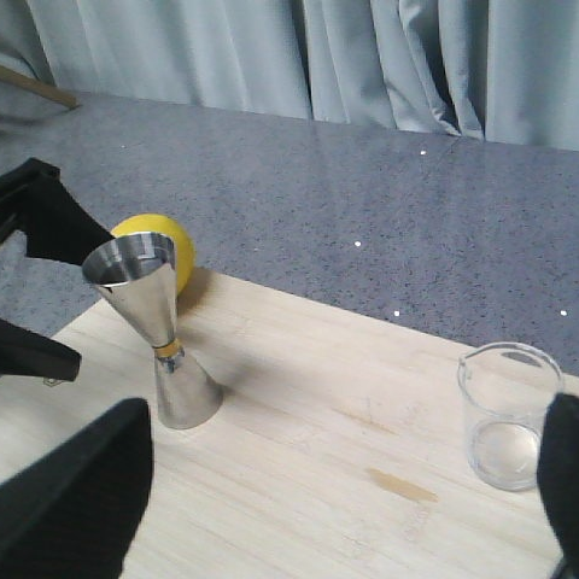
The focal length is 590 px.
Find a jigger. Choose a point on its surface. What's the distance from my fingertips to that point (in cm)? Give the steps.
Where the fingertips would meet: at (358, 437), depth: about 11.7 cm
Jigger: at (129, 268), depth: about 31.5 cm
Ahead = object depth - fingertip depth = 31.5 - 11.7 = 19.8 cm
Right of the fingertips: about -12.0 cm
Down from the fingertips: about -3.6 cm
Straight-line distance = sqrt(ahead^2 + right^2 + down^2) = sqrt(19.8^2 + (-12.0)^2 + (-3.6)^2) = 23.4 cm
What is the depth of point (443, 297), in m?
0.460
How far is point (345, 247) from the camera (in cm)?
52.9
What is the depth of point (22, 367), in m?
0.290
